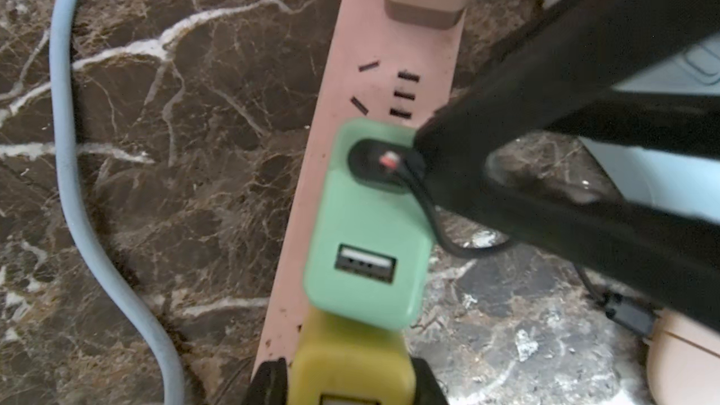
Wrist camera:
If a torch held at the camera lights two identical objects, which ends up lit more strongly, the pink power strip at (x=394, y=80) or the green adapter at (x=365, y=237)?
the green adapter
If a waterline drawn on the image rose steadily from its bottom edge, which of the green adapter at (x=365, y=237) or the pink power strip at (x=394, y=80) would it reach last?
the pink power strip
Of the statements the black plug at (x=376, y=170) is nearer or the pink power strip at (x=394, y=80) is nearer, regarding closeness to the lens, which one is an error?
the pink power strip is nearer
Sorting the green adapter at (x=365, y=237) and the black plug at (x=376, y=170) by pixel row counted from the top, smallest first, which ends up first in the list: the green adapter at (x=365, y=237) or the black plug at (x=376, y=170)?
the black plug
